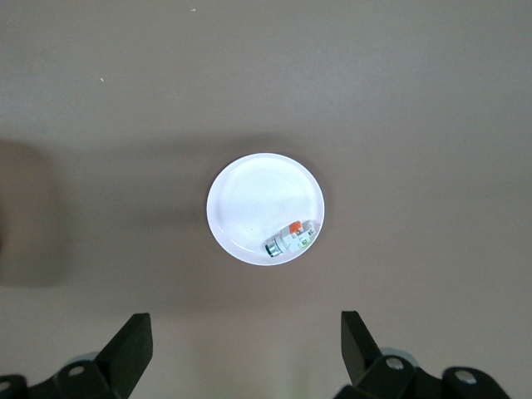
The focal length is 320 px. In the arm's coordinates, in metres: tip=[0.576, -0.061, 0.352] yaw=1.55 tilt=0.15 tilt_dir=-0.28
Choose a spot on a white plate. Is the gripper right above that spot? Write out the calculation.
White plate: pixel (264, 191)
Spot straight below the gripper: (267, 180)
Error right in the picture: about -0.004 m
Error up in the picture: about -0.017 m
Picture right, in the arm's axes = (cos(yaw), sin(yaw)) = (cos(1.55), sin(1.55)) = (0.021, 1.000)
Picture up, in the arm's axes = (-sin(yaw), cos(yaw)) = (-1.000, 0.021)
Move = error right * picture right + error up * picture up = -0.004 * (0.021, 1.000) + (-0.017) * (-1.000, 0.021) = (0.017, -0.004) m
Goal = tip + move = (0.576, -0.061) + (0.017, -0.004) = (0.593, -0.065) m
Distance to move = sqrt(0.017^2 + (-0.004)^2) = 0.017 m
Lined up (within 0.02 m)? 0.017 < 0.02, so yes
